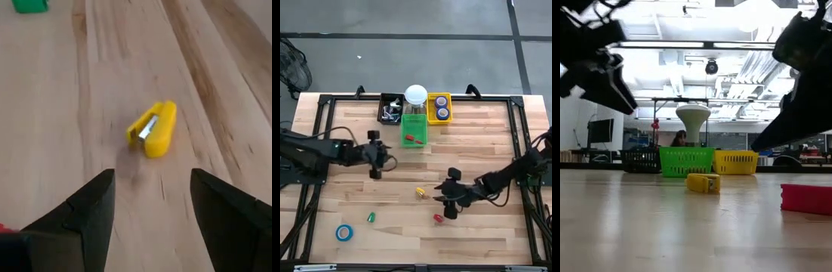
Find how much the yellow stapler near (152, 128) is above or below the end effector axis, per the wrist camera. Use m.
up by 0.003m
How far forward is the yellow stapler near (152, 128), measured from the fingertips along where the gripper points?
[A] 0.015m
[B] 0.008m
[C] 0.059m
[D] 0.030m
[C]
